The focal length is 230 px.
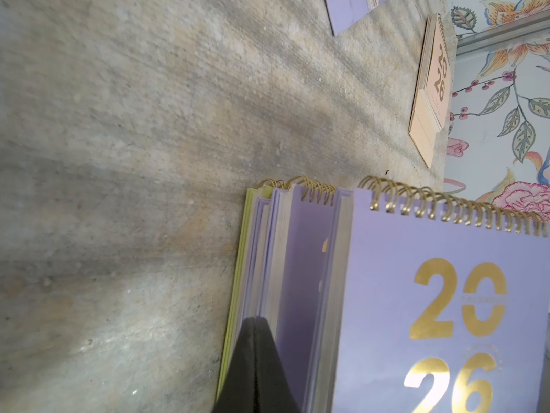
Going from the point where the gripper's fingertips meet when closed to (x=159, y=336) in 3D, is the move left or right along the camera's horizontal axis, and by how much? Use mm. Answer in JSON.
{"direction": "left", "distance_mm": 54}

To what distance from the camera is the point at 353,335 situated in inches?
4.09

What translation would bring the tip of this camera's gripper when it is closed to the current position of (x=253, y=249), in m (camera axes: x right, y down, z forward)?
(-0.006, -0.025, 0.043)

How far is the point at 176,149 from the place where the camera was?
11.7cm

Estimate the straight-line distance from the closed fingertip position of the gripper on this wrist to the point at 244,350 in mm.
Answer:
21

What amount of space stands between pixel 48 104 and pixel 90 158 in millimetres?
22

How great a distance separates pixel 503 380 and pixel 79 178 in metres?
0.249

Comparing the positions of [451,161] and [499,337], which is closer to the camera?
[499,337]

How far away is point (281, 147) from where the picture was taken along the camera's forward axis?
0.577 feet

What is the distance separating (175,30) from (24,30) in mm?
60

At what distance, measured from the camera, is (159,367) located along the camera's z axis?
0.120 metres

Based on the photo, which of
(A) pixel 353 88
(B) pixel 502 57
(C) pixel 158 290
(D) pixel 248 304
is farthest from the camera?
(B) pixel 502 57

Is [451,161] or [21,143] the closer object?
[21,143]

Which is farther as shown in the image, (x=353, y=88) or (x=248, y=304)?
(x=353, y=88)

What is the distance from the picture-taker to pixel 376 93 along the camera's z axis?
0.959 feet

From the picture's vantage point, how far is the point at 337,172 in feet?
0.783

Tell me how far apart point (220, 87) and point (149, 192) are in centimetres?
7.1

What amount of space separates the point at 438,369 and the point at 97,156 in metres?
0.193

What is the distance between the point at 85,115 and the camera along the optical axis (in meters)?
0.088

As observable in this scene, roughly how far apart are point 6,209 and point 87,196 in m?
0.024

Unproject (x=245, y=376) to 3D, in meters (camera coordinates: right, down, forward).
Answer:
(-0.009, 0.045, 0.066)

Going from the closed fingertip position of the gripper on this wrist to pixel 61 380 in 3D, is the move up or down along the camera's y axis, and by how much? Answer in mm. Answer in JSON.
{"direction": "down", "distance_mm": 19}

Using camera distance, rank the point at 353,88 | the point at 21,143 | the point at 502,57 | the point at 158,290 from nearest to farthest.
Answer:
the point at 21,143 < the point at 158,290 < the point at 353,88 < the point at 502,57

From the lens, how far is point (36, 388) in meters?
0.084

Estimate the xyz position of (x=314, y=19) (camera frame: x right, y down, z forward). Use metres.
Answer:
(0.031, -0.145, 0.192)

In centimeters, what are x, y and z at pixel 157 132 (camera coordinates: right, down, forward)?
(-5.9, -3.4, 10.9)

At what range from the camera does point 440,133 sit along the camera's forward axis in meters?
0.558
